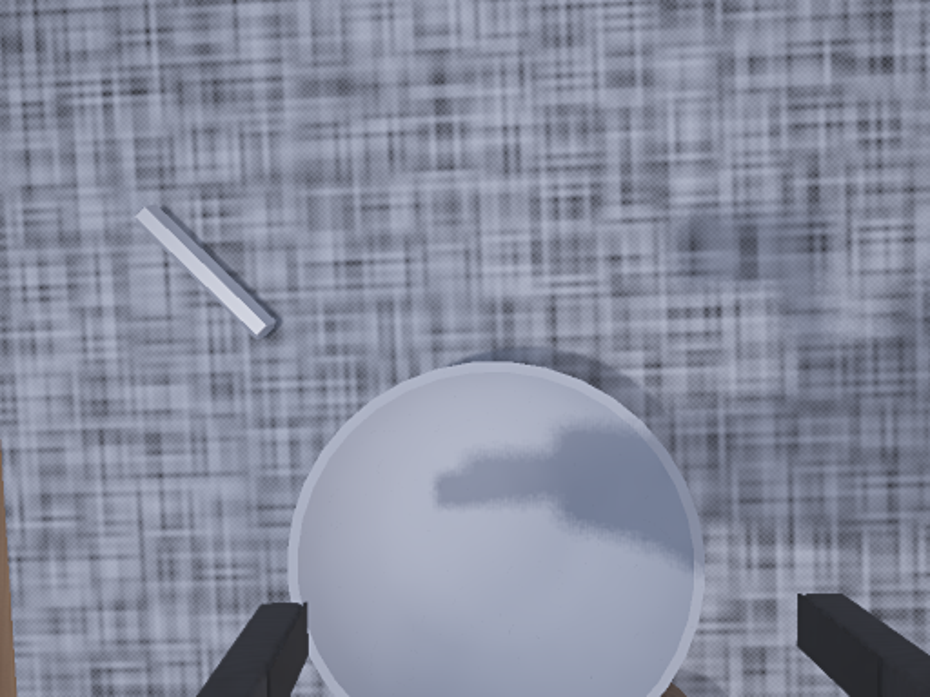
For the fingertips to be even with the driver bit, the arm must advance 8.1 cm.
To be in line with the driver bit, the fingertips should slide 10.4 cm to the left.
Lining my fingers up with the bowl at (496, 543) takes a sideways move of 0.7 cm to the left.
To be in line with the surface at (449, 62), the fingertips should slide 2.3 cm to the left.
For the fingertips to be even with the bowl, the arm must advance 8.0 cm.
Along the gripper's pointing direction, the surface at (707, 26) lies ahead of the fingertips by 8.2 cm.
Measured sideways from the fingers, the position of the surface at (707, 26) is 6.3 cm to the right.
